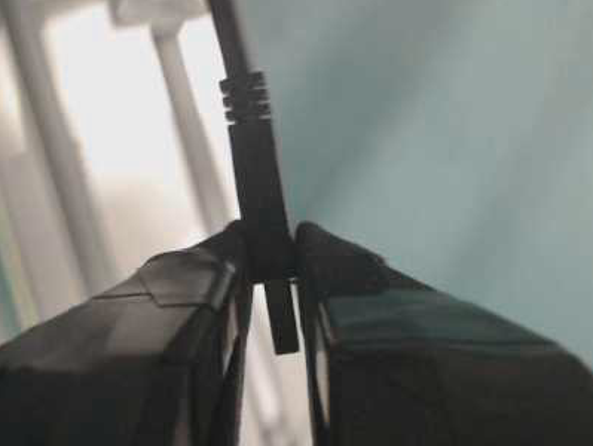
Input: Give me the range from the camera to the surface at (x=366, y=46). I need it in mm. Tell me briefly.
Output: 267 millimeters or so.
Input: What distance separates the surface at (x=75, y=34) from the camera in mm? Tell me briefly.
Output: Looks like 175 millimeters.
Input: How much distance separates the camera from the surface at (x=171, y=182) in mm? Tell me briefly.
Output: Approximately 188 millimeters.
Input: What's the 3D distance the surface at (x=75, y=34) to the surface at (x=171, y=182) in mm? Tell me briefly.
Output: About 34 millimeters, straight-line.
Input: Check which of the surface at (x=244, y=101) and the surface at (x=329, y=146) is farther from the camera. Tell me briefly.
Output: The surface at (x=329, y=146) sits farther back.
